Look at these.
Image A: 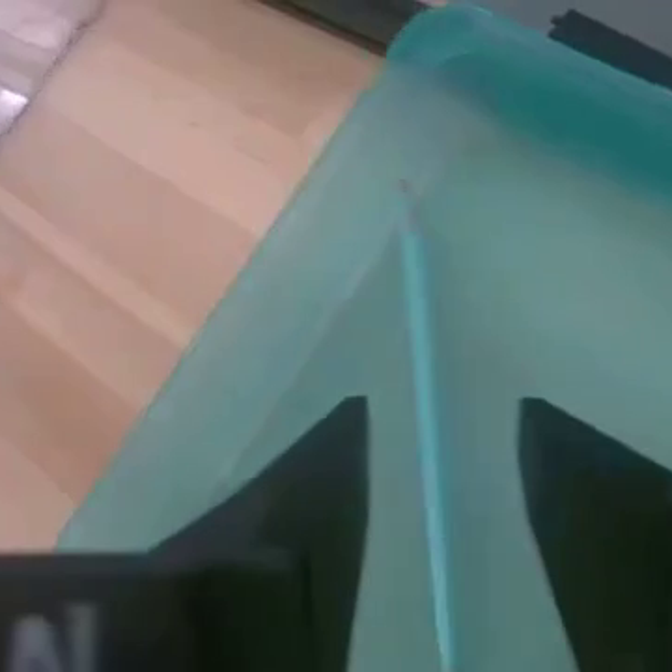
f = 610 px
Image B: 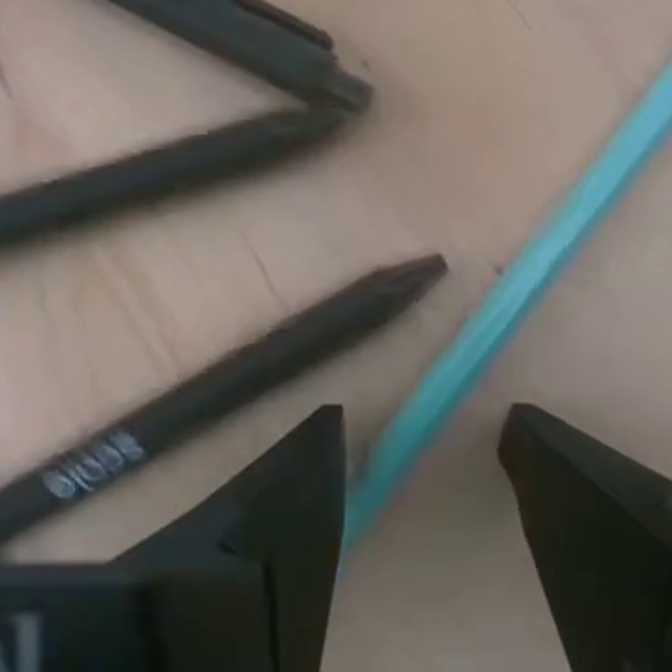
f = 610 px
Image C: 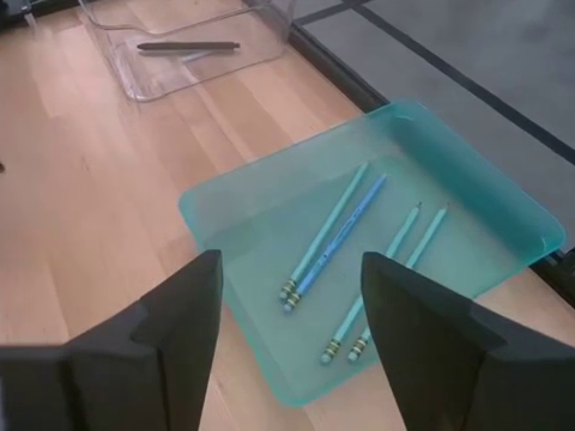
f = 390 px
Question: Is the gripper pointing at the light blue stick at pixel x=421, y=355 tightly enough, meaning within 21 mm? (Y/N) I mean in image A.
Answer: N

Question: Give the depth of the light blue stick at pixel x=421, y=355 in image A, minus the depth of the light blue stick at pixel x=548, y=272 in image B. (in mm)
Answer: 133 mm

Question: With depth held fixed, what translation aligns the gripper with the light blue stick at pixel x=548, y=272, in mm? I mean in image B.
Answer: Right by 16 mm and up by 31 mm

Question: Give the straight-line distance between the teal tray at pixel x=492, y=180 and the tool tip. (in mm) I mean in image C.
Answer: Around 307 mm

